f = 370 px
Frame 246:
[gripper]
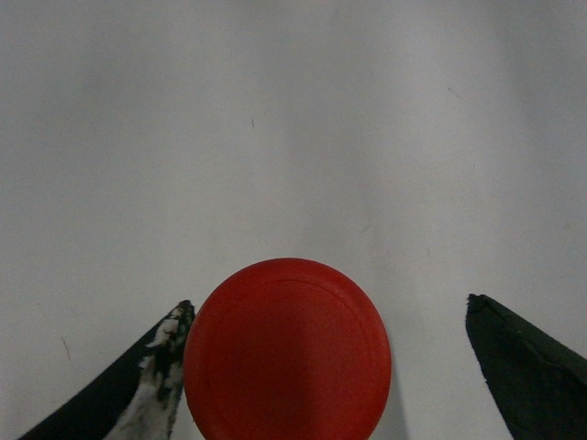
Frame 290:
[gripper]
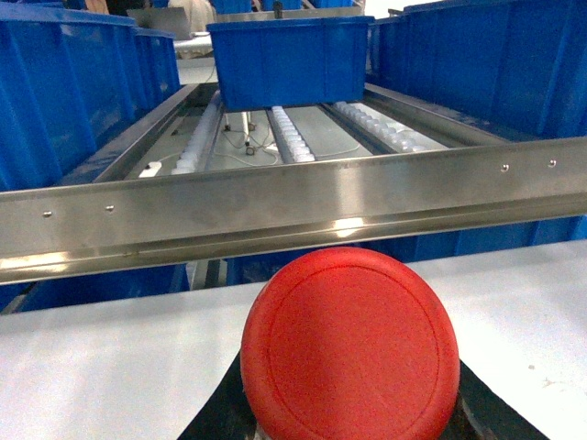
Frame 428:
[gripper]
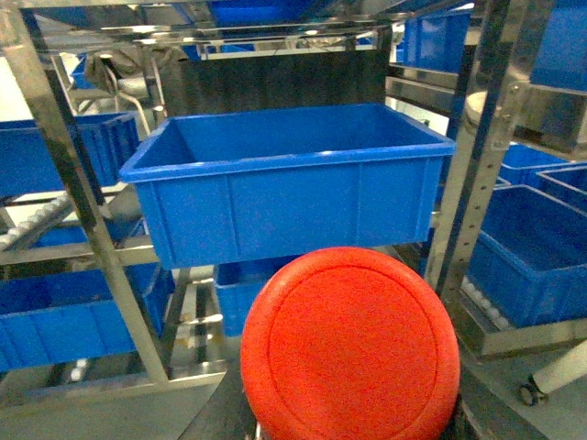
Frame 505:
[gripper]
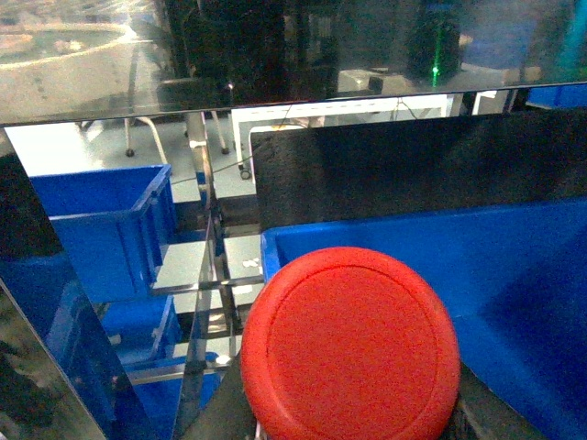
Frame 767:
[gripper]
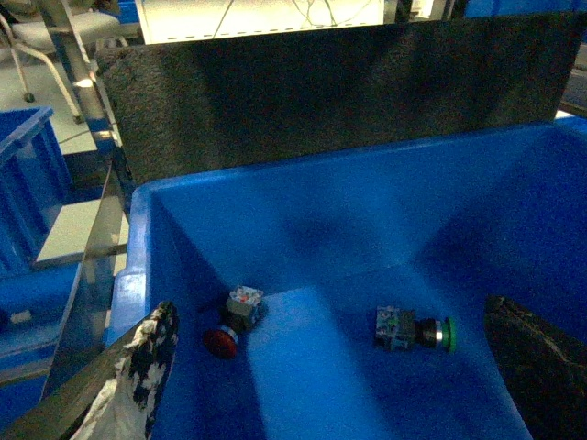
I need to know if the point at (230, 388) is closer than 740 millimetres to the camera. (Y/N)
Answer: Y
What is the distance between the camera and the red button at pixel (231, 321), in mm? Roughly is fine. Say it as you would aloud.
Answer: three hundred eighty-four millimetres
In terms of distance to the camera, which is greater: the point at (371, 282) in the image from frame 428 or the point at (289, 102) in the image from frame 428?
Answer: the point at (289, 102) in the image from frame 428
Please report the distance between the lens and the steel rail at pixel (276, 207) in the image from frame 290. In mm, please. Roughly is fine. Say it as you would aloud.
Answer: three hundred eighty-two millimetres
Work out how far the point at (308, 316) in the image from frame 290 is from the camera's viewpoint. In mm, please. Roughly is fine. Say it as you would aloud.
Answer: sixty-five millimetres
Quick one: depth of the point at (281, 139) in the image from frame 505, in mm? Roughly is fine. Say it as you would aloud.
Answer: four hundred two millimetres
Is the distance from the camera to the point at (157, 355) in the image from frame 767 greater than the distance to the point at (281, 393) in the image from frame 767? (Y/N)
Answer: N
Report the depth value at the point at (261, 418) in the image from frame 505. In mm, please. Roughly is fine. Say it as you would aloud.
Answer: sixty-two millimetres
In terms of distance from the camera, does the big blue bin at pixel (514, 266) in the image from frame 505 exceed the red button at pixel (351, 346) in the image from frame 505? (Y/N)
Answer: Y
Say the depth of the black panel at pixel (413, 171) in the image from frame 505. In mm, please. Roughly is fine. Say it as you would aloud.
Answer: four hundred thirty-four millimetres
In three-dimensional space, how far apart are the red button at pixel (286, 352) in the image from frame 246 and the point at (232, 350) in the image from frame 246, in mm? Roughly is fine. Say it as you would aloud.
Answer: eleven millimetres
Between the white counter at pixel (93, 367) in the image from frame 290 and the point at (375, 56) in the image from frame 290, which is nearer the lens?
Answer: the white counter at pixel (93, 367) in the image from frame 290
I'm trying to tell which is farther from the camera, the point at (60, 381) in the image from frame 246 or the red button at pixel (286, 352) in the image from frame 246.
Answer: the point at (60, 381) in the image from frame 246
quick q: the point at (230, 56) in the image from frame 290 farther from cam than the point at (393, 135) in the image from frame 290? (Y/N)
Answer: Y
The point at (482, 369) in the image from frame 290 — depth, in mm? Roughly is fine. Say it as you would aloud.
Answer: three hundred seventy-four millimetres
